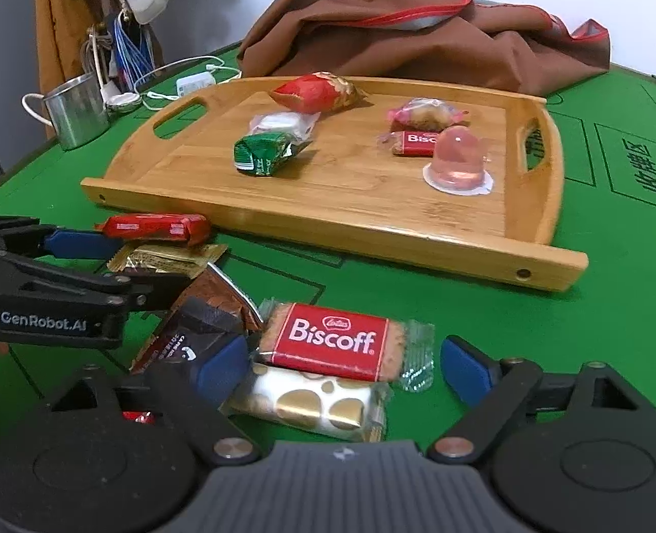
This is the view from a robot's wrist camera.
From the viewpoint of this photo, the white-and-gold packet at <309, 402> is 138 mm away.
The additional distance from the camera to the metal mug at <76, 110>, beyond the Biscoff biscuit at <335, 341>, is 248 mm.
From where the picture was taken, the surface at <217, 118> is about 378 mm away.
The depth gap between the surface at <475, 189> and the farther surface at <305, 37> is 147 mm.
